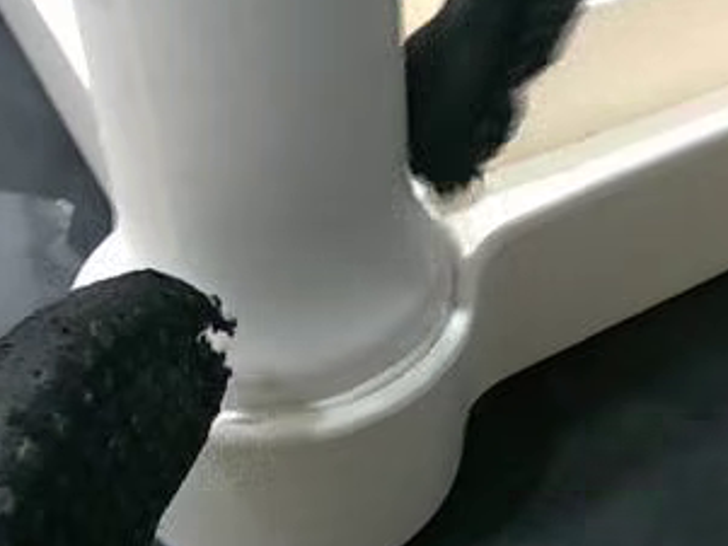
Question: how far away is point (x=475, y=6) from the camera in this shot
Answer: About 12.0 centimetres.

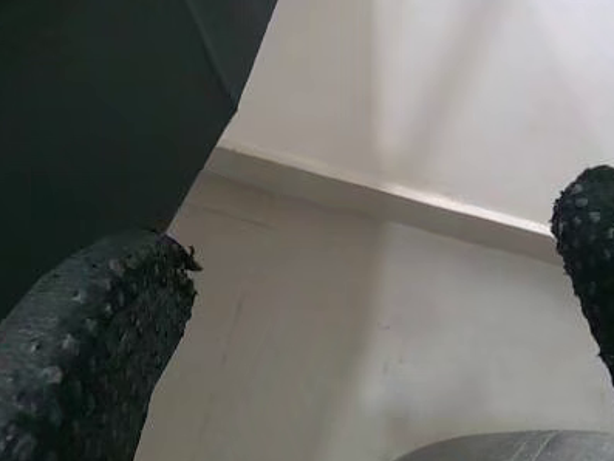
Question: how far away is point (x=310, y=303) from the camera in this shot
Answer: About 89.2 centimetres.

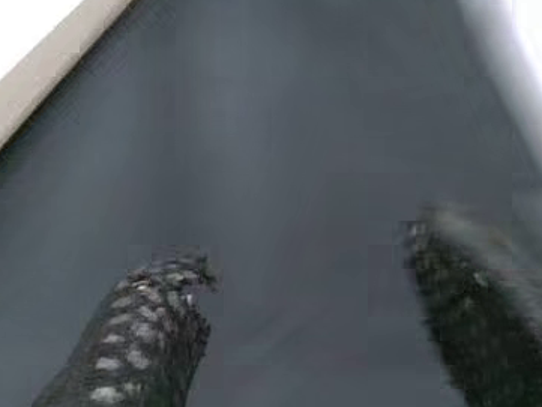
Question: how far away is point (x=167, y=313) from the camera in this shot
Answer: About 8.0 centimetres.

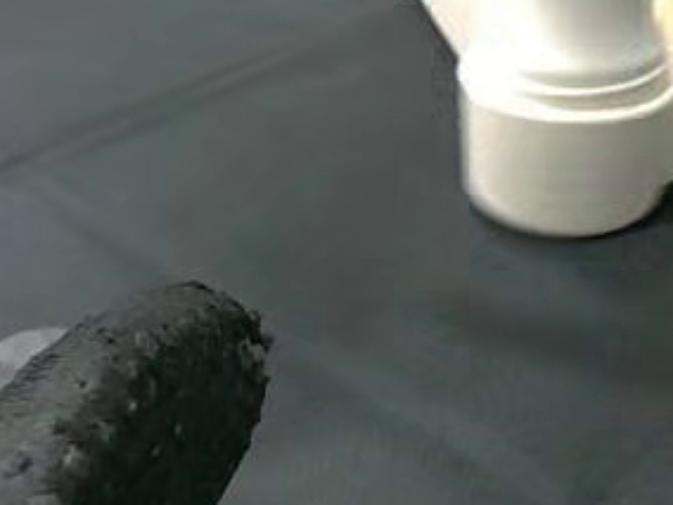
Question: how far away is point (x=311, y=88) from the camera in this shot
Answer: About 31.2 centimetres.

